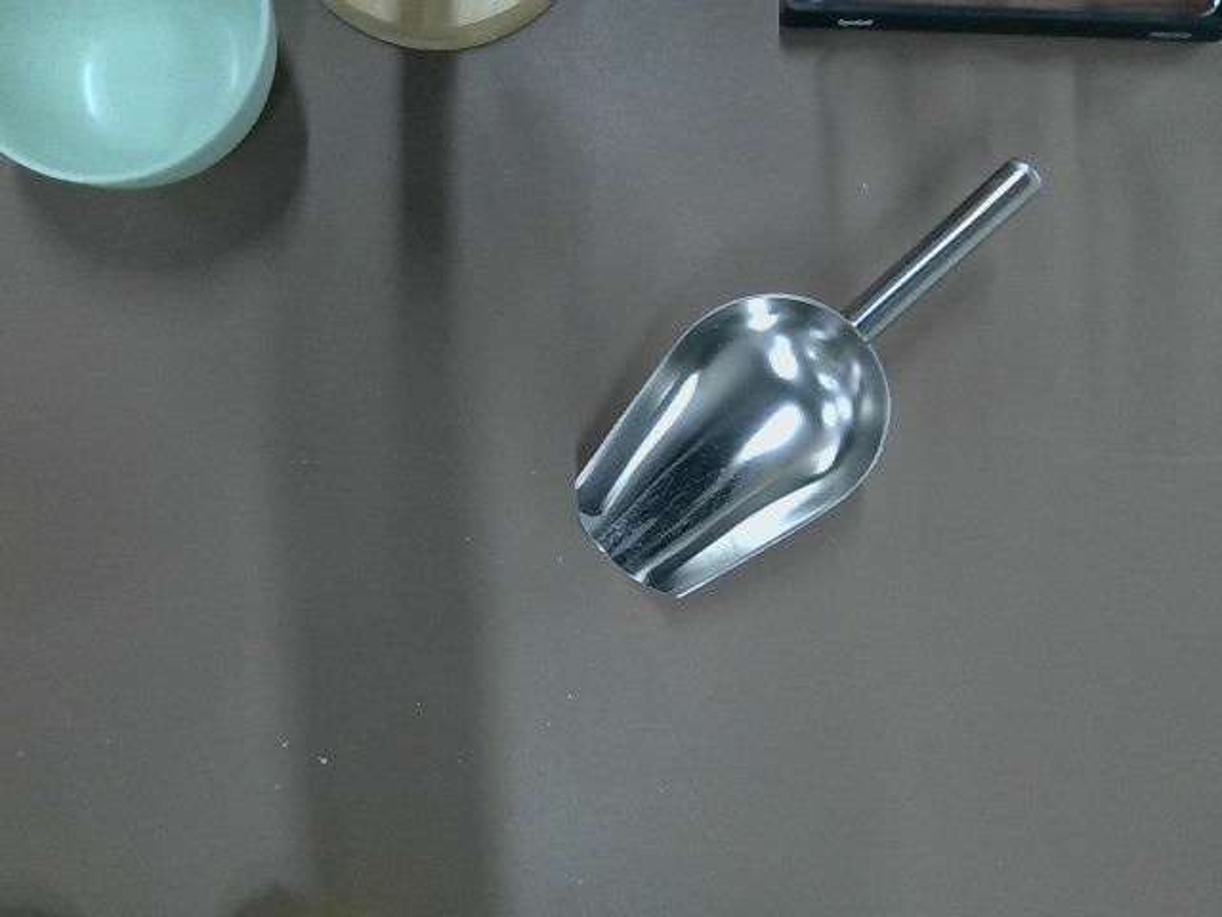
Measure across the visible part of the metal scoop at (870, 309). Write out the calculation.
True size ~ 23.7 cm
Endpoints: (618, 562), (1019, 161)
Size in pixels = sqrt((1019 - 618)**2 + (562 - 161)**2) = 567 px
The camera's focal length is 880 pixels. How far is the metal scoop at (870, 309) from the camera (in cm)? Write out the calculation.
Distance = focal length * true size / size in pixels = 880 * 23.7 / 567 = 36.8 cm
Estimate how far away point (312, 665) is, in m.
0.41
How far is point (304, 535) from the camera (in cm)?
40.8
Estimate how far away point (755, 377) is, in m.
0.38
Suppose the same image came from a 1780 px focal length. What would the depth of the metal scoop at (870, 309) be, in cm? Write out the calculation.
Distance = focal length * true size / size in pixels = 1780 * 23.7 / 567 = 74.4 cm
